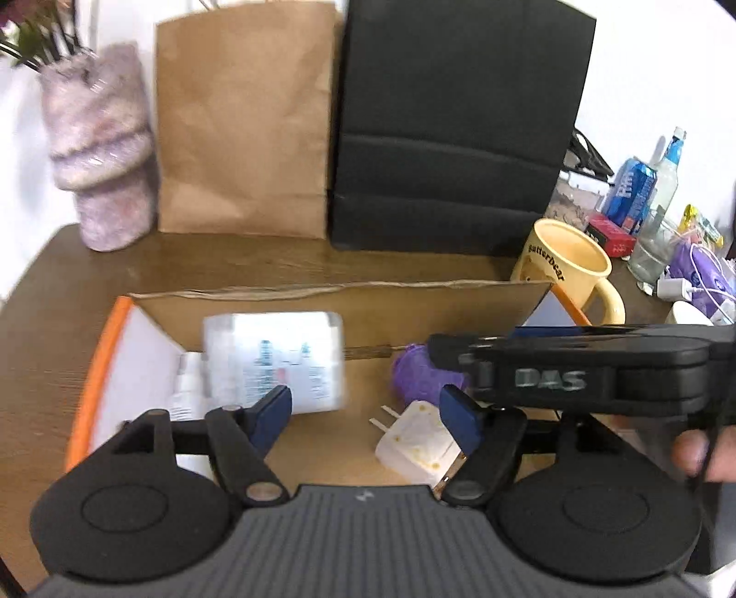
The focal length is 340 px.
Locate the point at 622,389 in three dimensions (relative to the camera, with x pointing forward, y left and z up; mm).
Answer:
(71, -68, -22)

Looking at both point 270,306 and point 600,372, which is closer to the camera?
point 600,372

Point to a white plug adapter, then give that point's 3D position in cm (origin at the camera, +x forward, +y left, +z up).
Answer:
(416,442), at (18.7, -2.9, -7.9)

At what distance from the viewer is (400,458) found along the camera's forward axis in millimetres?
186

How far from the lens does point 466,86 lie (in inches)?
10.57

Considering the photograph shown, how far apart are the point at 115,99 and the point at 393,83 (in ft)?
0.921

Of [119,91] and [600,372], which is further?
[119,91]

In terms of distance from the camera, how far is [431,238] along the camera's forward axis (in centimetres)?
38.3

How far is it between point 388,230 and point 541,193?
0.189 meters

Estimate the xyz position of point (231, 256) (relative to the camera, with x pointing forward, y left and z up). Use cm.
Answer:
(34.8, 14.6, 5.4)

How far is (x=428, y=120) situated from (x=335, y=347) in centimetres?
23.4

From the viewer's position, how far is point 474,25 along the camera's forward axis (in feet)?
0.738

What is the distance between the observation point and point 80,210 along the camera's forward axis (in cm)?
29.1

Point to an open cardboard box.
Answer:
(322, 291)

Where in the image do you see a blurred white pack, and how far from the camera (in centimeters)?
(274, 361), 19.5 centimeters

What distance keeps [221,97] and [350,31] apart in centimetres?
14.9

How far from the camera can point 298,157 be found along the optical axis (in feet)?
1.084

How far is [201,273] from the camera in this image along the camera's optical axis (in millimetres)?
324

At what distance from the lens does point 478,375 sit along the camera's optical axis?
108mm

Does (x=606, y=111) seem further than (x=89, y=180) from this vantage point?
Yes
